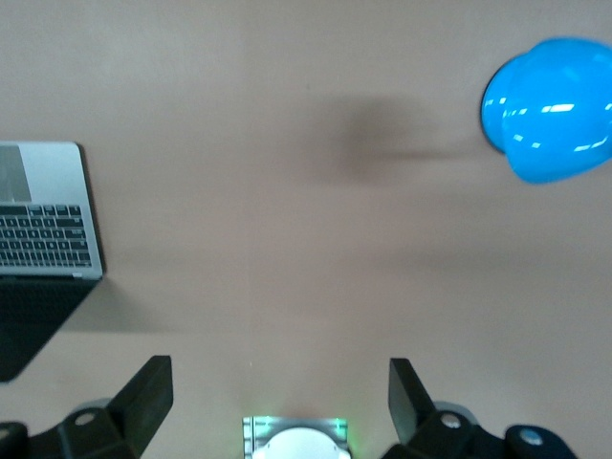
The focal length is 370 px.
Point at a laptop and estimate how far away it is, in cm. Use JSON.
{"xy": [52, 263], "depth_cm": 58.2}
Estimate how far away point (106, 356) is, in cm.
64.7
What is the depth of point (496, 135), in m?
0.51
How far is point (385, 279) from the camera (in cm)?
59.8
